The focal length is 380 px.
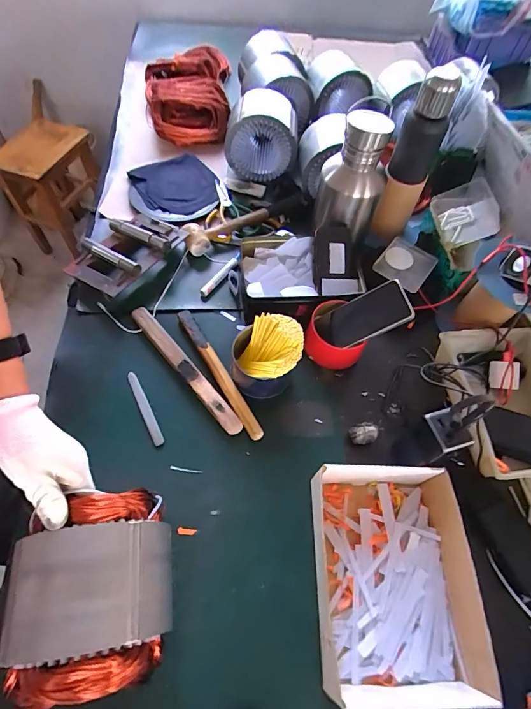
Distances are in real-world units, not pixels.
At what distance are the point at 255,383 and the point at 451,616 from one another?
39.7 cm

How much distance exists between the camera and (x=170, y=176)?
87.0cm

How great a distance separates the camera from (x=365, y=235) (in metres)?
0.796

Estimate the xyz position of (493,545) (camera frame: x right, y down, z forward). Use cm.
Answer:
(31.7, 26.5, 52.5)

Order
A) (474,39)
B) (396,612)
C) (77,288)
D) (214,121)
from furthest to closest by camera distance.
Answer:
(474,39), (214,121), (77,288), (396,612)

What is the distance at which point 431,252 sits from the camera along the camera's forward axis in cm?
77.8

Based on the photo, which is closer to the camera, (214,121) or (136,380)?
(136,380)

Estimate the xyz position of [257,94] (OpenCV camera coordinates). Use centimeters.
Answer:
(-1.7, -57.0, 83.0)

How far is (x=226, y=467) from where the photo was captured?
56.4cm

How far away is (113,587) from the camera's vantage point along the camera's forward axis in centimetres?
33.3

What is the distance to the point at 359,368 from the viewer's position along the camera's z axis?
663 millimetres

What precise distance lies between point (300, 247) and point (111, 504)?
20.94 inches

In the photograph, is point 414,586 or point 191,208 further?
point 191,208

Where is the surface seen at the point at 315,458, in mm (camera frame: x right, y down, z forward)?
(75, 155, 567)

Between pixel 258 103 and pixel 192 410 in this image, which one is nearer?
pixel 192 410

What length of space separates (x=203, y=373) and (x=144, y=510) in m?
0.248

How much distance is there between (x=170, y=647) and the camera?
0.443m

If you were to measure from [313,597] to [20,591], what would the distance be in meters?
0.313

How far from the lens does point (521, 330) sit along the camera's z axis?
669 mm

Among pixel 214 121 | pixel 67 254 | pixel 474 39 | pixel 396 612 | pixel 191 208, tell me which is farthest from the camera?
pixel 67 254

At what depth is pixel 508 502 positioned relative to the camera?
54.7 centimetres

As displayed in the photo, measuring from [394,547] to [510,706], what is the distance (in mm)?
211

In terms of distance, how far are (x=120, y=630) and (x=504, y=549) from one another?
1.620ft
